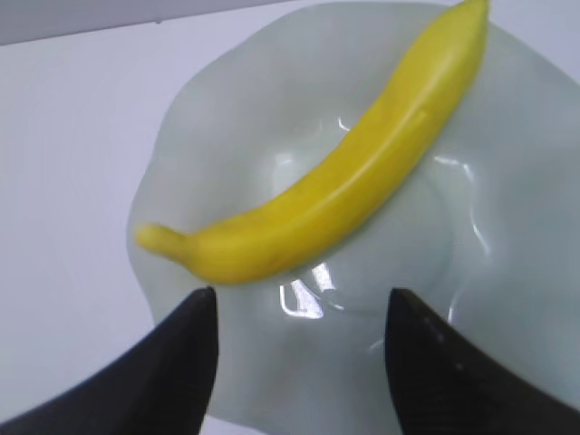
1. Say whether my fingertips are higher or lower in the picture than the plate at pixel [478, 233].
lower
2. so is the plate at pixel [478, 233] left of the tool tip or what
no
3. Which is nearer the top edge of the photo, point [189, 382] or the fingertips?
the fingertips
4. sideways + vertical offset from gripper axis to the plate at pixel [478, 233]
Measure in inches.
right by 3.8 / down by 1.0
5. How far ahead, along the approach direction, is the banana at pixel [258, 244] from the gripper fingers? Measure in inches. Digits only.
3.6
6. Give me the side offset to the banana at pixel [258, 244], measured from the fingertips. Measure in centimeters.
left by 1.8
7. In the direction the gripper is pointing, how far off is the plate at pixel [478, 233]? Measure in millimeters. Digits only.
115
